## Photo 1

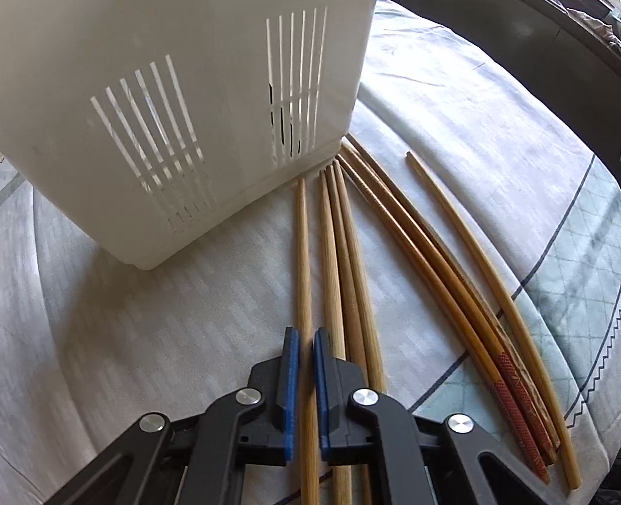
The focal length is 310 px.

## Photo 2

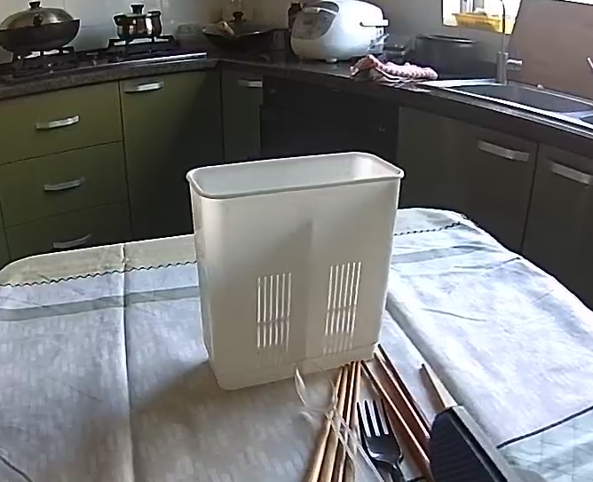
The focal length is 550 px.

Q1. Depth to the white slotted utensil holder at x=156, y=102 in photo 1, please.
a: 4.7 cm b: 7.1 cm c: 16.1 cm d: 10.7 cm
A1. b: 7.1 cm

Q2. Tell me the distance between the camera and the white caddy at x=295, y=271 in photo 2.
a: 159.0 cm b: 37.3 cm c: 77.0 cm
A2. b: 37.3 cm

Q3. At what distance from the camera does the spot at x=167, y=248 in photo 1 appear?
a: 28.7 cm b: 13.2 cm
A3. b: 13.2 cm

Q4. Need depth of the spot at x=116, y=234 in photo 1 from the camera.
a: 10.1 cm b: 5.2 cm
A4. a: 10.1 cm

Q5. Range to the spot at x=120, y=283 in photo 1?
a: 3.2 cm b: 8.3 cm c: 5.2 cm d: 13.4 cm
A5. d: 13.4 cm

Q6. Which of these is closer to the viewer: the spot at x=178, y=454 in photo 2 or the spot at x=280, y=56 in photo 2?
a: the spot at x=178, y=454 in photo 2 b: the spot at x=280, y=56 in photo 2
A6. a: the spot at x=178, y=454 in photo 2

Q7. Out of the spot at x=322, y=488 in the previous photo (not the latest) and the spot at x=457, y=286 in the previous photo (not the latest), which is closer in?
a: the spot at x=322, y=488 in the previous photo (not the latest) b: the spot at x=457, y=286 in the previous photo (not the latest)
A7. a: the spot at x=322, y=488 in the previous photo (not the latest)

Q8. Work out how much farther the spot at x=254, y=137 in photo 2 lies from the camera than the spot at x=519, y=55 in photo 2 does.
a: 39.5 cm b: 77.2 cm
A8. a: 39.5 cm

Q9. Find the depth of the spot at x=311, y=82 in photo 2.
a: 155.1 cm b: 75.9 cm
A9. a: 155.1 cm

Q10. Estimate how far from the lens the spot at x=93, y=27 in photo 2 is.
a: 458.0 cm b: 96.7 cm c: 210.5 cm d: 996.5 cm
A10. c: 210.5 cm

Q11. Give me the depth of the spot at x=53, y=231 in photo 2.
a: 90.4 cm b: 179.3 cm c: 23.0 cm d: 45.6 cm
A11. b: 179.3 cm

